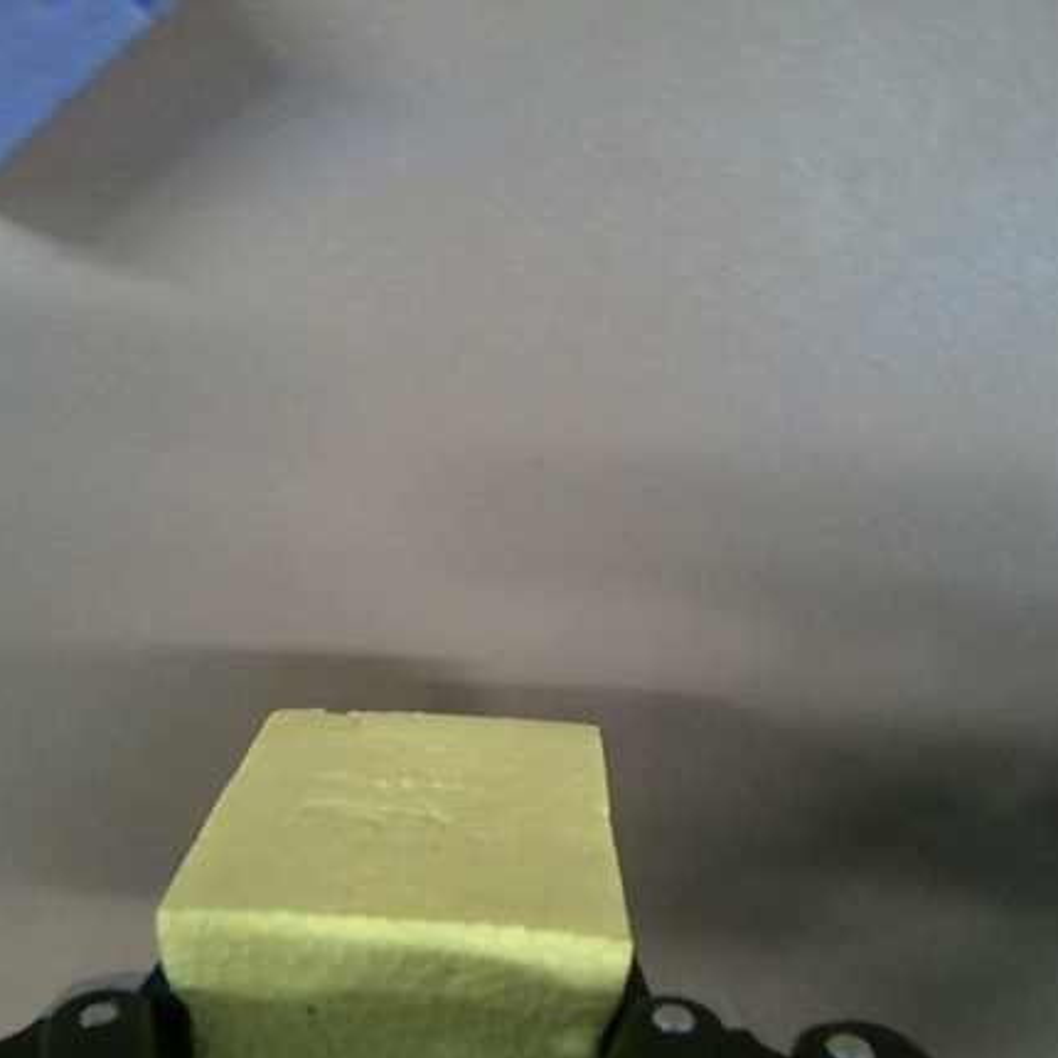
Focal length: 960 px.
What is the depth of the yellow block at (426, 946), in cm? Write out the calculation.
True span ≈ 5.8 cm
Edges: (161, 946), (631, 946)
Apparent span = 631 - 161 = 470 px
Depth = focal length · true span / apparent span = 960 · 5.8 / 470 = 11.8 cm
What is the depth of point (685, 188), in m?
0.18
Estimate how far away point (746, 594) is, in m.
0.21
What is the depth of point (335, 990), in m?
0.12
